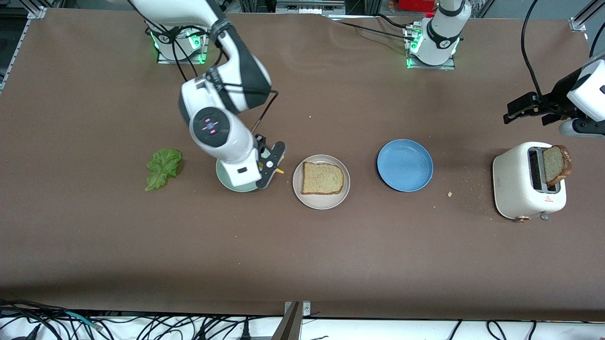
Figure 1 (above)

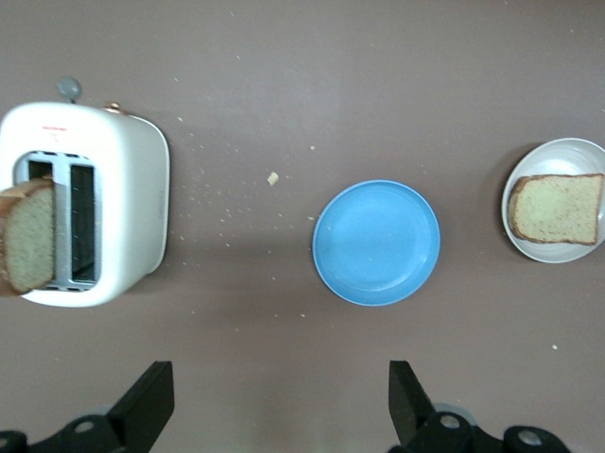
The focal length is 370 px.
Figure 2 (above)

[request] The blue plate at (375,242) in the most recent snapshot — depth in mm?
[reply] Around 580 mm
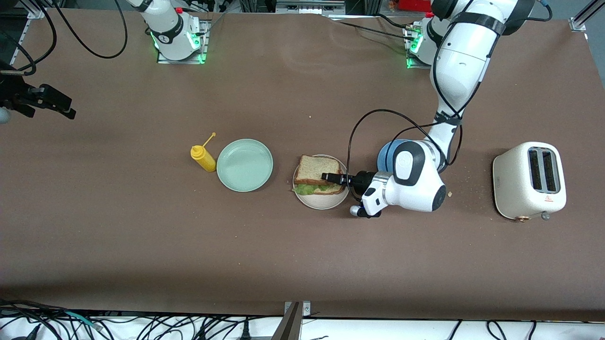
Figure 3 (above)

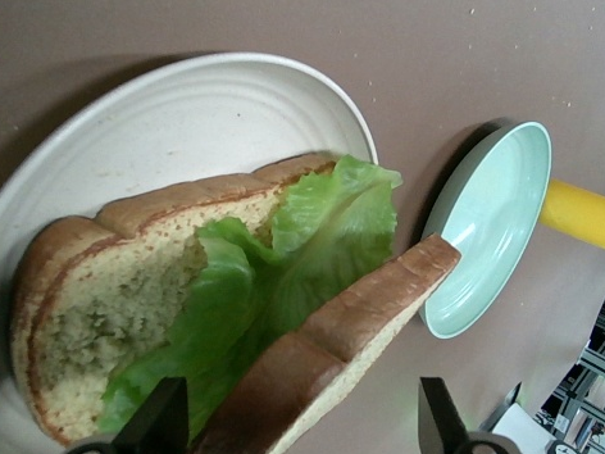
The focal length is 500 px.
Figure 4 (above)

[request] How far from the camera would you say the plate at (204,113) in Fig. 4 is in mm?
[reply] Around 198 mm
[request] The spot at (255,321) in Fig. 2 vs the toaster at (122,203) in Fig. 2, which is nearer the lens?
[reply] The toaster at (122,203) in Fig. 2
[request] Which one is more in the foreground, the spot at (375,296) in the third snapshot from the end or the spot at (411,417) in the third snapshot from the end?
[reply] The spot at (411,417) in the third snapshot from the end
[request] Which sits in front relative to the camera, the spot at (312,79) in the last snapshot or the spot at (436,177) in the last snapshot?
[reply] The spot at (312,79) in the last snapshot
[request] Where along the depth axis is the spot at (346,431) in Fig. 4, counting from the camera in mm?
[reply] Around 433 mm
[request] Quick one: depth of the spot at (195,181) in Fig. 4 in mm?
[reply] Around 213 mm
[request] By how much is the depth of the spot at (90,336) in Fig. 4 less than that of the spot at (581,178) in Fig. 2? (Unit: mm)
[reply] 377 mm
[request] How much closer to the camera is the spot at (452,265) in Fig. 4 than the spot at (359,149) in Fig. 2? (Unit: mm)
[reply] 339 mm
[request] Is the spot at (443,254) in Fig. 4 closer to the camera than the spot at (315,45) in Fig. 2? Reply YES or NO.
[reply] YES
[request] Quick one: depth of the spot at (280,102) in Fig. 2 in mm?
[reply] Around 535 mm
